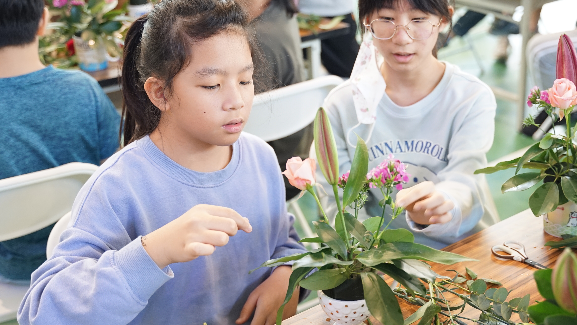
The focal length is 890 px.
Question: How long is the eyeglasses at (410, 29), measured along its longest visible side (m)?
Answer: 0.15 m

